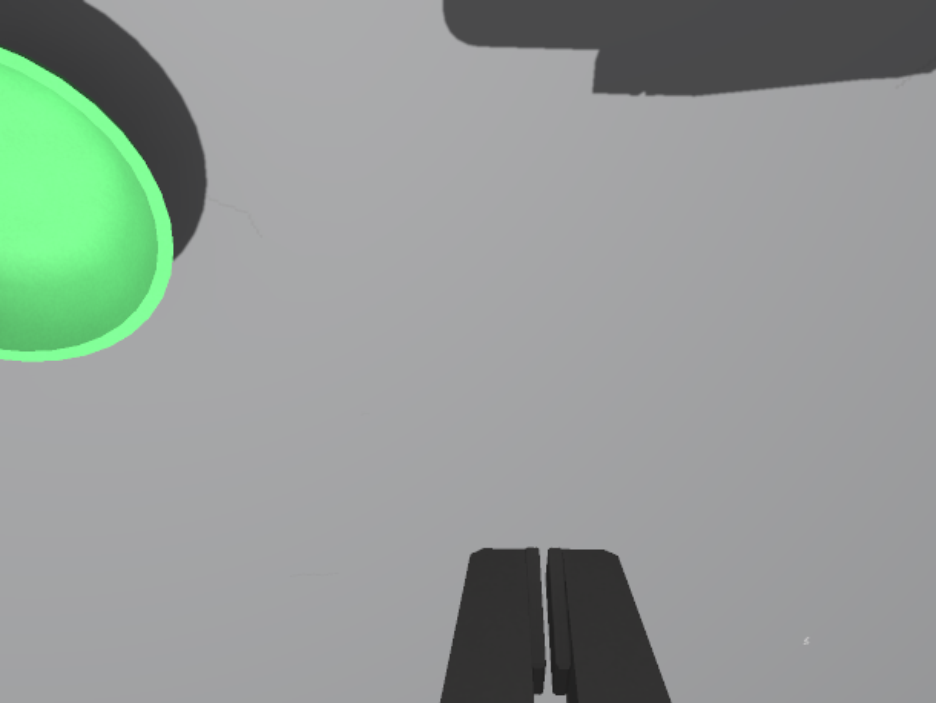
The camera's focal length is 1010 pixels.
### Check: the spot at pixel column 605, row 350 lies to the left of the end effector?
nope

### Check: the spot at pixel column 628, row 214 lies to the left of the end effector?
nope

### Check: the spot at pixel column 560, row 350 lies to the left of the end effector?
nope

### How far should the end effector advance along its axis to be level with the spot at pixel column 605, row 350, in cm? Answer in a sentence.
Along where the gripper points, the separation between its tips and the spot at pixel column 605, row 350 is 10.7 centimeters.

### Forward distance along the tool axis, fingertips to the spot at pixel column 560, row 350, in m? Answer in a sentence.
The remaining forward travel before the fingers are even with the spot at pixel column 560, row 350 is 0.107 meters.

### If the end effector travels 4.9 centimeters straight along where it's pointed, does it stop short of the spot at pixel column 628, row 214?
yep

